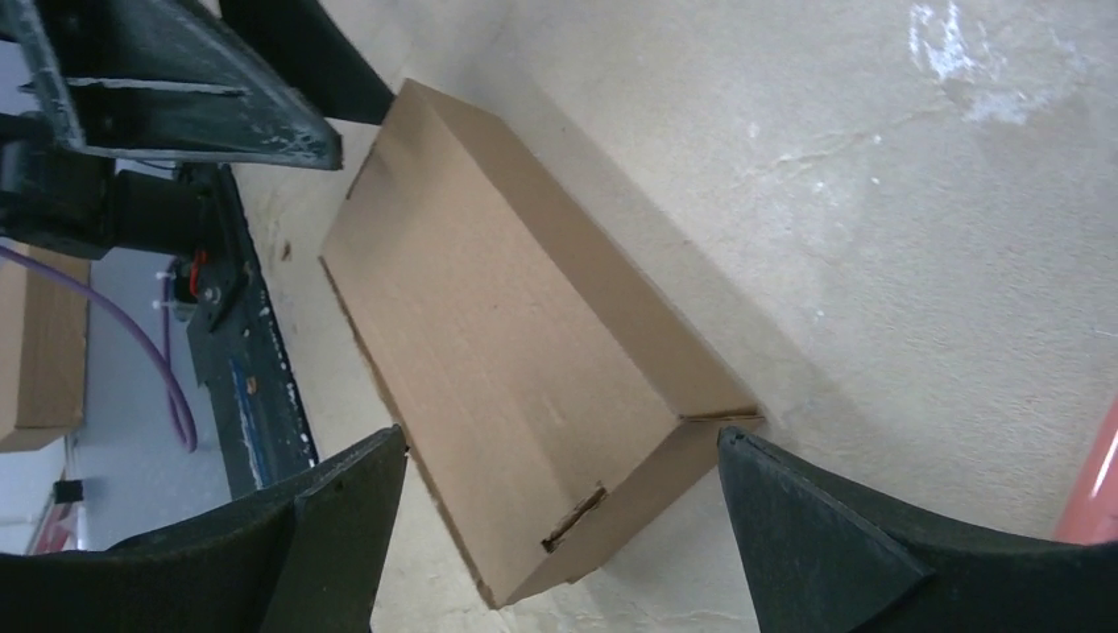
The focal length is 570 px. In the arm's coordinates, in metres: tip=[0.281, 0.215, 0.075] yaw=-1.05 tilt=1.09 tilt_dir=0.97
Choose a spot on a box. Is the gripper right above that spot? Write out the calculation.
Box: pixel (560, 394)
Spot straight below the gripper: (593, 423)
Gap right in the image ≈ -0.012 m
Gap up in the image ≈ 0.008 m
Image right, in the arm's axes = (cos(yaw), sin(yaw)) = (cos(-1.05), sin(-1.05)) = (0.498, -0.867)
Image up, in the arm's axes = (-sin(yaw), cos(yaw)) = (0.867, 0.498)
Move = gap right * image right + gap up * image up = -0.012 * (0.498, -0.867) + 0.008 * (0.867, 0.498) = (0.001, 0.014) m
New position = tip + move = (0.281, 0.215) + (0.001, 0.014) = (0.282, 0.229) m
Length of the move = sqrt(0.001^2 + 0.014^2) = 0.014 m
Lined up (within 0.02 m)? 0.014 < 0.02, so yes
